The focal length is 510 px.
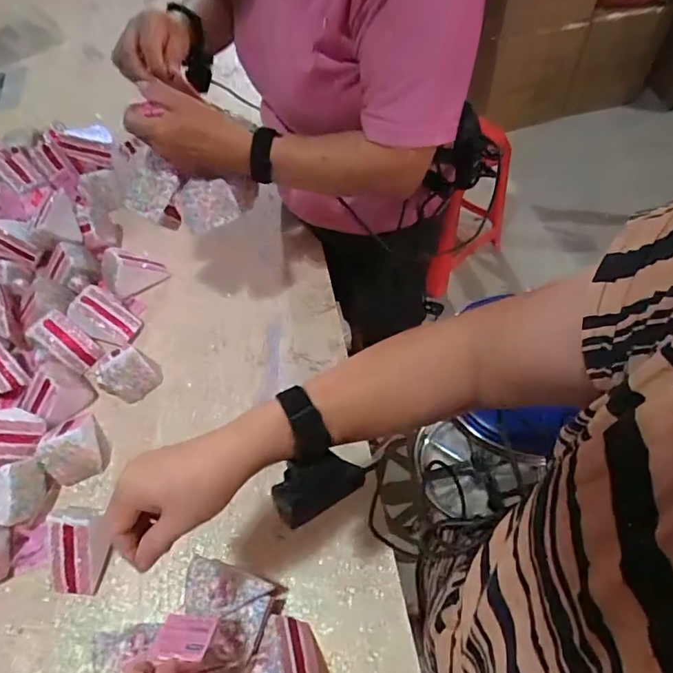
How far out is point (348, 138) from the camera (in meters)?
0.563

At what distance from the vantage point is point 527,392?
360 millimetres

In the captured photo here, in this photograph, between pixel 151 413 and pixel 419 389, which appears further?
pixel 151 413

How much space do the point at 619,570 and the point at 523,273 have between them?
159.5 cm

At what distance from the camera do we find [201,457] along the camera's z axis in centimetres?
37.1

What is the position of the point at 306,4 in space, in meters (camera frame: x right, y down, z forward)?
(-0.040, -0.438, 0.682)

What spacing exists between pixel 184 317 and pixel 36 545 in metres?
0.344

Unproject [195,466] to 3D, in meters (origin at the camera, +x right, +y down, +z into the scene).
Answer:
(-0.101, 0.092, 0.369)

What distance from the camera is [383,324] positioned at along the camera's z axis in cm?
104.8

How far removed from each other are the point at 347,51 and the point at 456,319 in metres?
0.375

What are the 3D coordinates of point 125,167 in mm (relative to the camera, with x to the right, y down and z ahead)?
(-374, -301, 928)

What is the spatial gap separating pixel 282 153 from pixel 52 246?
0.418 metres

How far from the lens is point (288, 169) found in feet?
1.927

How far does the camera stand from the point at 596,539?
0.228 meters

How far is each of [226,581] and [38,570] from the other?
0.749 ft

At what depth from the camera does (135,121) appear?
57.1cm

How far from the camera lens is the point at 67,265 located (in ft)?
2.504

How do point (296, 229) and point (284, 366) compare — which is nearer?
point (284, 366)

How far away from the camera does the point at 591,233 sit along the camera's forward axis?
172.0cm

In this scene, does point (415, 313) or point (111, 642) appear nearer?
point (111, 642)

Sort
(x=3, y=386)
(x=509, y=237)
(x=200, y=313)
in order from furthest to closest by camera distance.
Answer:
(x=509, y=237), (x=200, y=313), (x=3, y=386)

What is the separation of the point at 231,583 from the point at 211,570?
2.6 cm

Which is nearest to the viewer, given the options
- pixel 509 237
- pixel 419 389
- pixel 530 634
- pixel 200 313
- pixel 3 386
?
pixel 530 634
